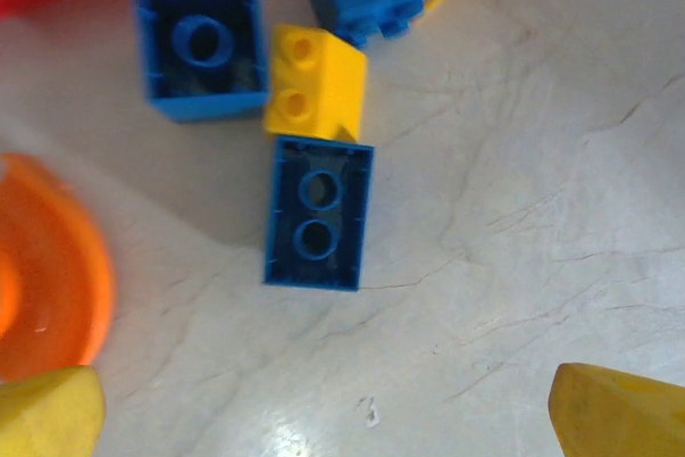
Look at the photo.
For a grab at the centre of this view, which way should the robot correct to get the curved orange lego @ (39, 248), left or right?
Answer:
left
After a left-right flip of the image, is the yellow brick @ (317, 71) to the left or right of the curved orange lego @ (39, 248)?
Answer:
left
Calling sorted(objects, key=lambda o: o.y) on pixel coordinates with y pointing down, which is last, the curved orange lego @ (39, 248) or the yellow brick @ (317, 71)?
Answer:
the curved orange lego
